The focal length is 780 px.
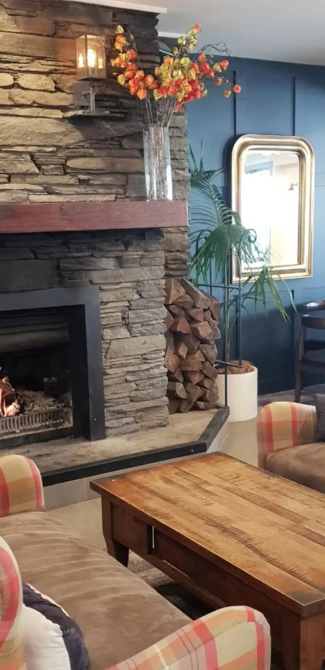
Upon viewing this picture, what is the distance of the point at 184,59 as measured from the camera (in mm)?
3820

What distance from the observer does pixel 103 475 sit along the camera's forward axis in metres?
3.79

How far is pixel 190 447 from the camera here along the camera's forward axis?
4079 mm

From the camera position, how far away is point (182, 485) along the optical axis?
265 cm

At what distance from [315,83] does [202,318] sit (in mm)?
2189

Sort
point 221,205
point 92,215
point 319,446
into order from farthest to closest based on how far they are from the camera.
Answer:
point 221,205
point 92,215
point 319,446

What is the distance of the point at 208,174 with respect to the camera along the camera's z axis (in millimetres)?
5058

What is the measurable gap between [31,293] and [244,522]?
6.27 ft

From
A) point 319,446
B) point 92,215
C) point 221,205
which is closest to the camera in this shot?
point 319,446

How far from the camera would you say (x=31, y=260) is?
380cm

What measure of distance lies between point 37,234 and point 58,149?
43cm

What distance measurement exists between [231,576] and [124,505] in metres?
0.57

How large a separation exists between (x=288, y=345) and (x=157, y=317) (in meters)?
1.86

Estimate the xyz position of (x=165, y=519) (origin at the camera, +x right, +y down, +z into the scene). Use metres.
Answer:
(0.01, 0.56, 2.35)

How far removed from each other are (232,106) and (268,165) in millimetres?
505

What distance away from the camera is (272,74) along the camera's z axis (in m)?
5.49

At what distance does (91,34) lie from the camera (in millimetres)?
3836

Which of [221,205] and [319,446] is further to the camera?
[221,205]

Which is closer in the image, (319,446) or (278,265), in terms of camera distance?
(319,446)

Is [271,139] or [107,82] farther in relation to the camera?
[271,139]

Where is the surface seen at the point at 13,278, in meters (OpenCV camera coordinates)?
(-0.71, -0.27, 3.75)

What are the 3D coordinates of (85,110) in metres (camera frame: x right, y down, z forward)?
(-0.36, -1.07, 3.76)

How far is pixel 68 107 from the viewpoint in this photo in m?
3.82
